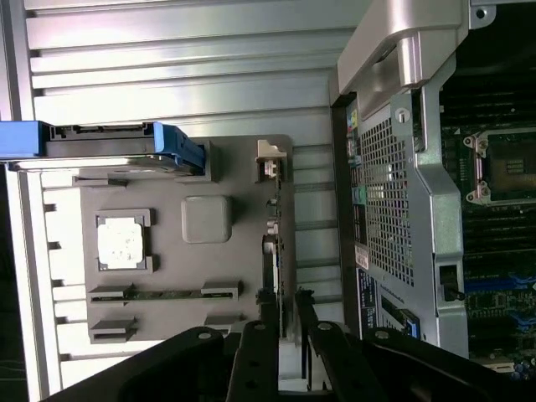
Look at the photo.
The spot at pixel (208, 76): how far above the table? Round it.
Around 0 cm.

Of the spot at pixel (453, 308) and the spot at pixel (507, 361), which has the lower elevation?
The spot at pixel (507, 361).

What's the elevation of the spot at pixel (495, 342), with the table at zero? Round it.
Around 2 cm.

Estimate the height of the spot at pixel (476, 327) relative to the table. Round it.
Around 2 cm.

